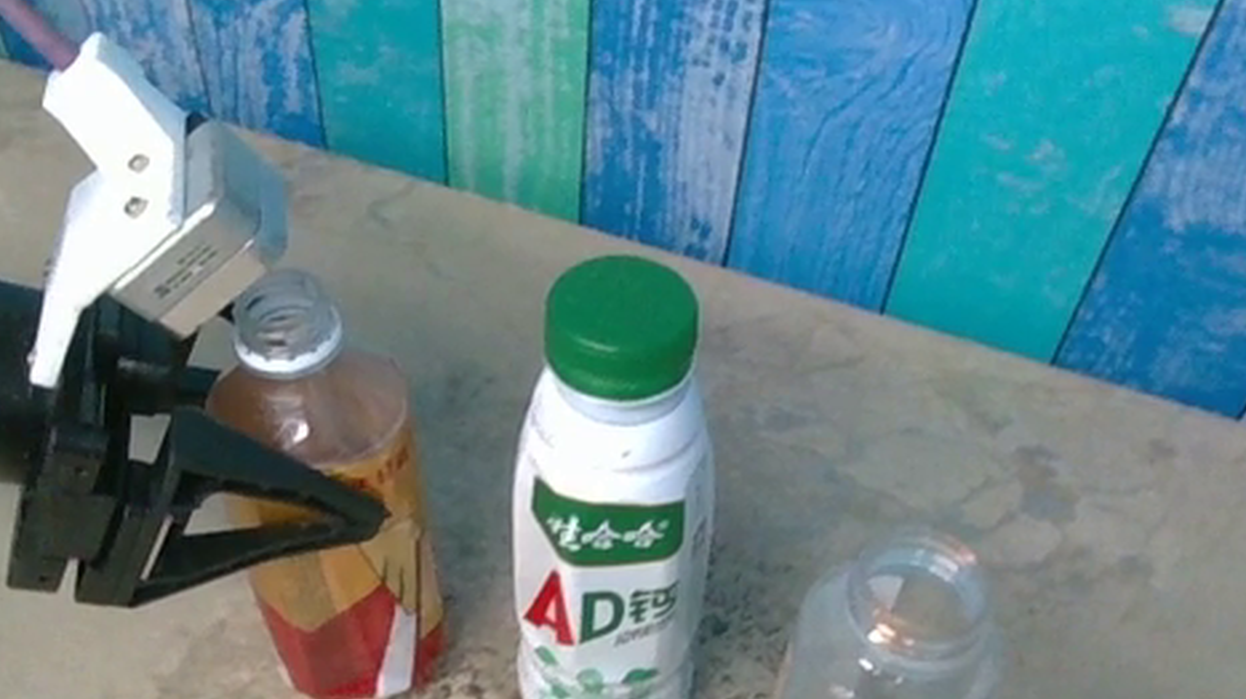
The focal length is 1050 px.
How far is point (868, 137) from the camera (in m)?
0.53
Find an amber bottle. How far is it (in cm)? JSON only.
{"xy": [326, 428], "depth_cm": 31.8}
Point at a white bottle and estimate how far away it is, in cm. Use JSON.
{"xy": [612, 542], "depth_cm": 30.3}
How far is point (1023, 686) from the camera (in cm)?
42.2
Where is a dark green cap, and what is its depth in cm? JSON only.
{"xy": [617, 326], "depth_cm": 26.5}
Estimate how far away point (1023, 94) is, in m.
0.49
